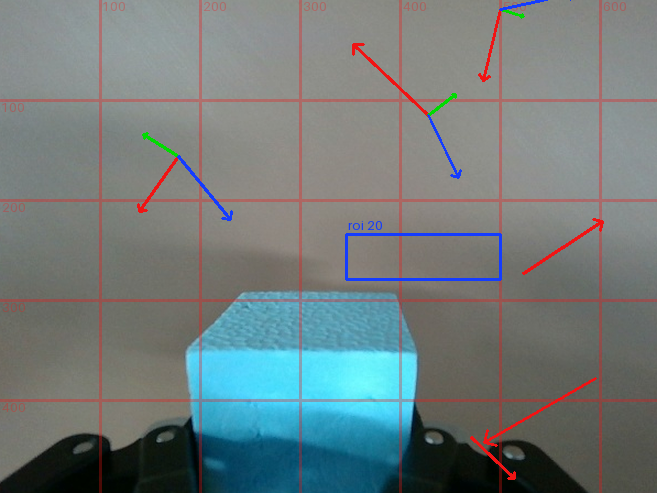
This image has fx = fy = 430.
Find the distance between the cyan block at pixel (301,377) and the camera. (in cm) About 10.7 cm
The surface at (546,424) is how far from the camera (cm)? About 24.4 cm
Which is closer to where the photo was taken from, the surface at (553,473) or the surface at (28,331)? The surface at (553,473)
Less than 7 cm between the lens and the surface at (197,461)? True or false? False
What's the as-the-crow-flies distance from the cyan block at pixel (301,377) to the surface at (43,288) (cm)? About 20.5 cm
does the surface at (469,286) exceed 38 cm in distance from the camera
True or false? False
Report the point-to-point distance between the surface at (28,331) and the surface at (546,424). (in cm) About 30.5 cm
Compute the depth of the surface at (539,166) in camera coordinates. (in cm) About 21.1 cm
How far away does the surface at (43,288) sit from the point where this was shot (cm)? About 24.2 cm
